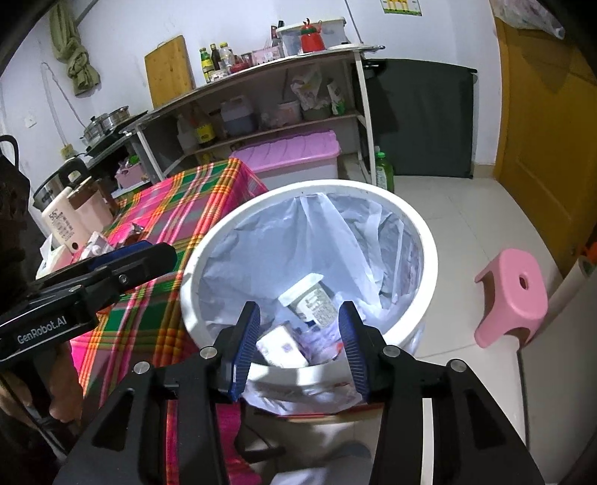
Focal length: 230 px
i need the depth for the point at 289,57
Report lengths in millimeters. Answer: ~623mm
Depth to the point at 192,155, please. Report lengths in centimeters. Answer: ~128.3cm
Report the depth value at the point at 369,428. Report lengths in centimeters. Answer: ~42.4cm
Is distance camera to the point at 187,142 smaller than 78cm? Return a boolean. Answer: false
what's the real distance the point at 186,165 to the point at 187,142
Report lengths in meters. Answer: ~0.155m
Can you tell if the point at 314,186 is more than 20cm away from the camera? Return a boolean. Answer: true
